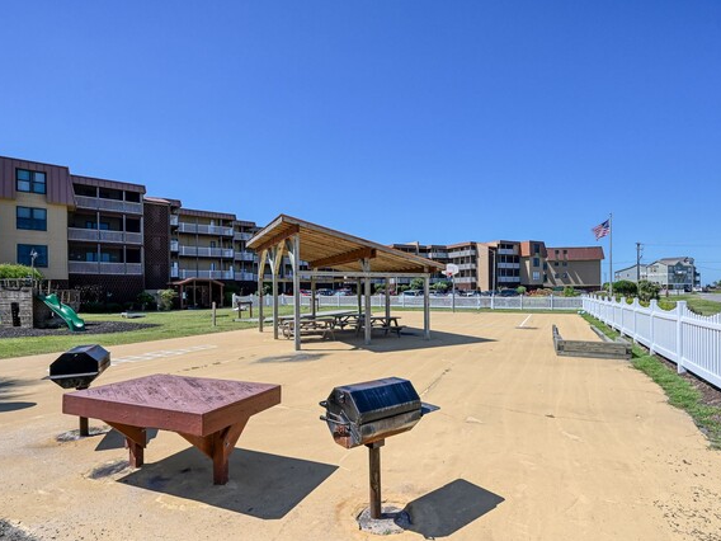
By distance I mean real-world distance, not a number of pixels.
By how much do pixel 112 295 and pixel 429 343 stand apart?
3224cm

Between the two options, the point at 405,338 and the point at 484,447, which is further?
the point at 405,338

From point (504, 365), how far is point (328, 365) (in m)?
3.90

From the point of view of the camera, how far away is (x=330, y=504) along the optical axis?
11.2ft

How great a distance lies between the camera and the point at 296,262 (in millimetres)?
12665

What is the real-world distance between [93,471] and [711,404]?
7.47 meters

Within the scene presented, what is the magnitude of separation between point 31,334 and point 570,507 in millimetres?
19834

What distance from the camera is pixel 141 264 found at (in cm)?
3913

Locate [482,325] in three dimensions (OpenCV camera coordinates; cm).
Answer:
(572, 258, 2034)

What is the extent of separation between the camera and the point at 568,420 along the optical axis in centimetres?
545

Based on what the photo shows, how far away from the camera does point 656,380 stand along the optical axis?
7674 mm

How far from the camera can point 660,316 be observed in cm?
954

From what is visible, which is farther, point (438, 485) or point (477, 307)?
point (477, 307)

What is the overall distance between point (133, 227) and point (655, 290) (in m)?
56.1

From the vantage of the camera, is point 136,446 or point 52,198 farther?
point 52,198

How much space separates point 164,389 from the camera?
13.5 feet

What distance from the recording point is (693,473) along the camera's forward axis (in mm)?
3821

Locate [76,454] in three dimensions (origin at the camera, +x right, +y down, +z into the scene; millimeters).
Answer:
(-2874, 1865, 4595)

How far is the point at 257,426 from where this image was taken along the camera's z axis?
5.44m

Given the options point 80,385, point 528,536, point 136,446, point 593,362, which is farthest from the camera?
point 593,362

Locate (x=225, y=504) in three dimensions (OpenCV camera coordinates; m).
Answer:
(-1.04, 1.80, 3.44)

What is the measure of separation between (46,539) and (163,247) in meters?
42.2

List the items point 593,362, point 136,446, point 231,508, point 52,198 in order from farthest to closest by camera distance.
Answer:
point 52,198
point 593,362
point 136,446
point 231,508
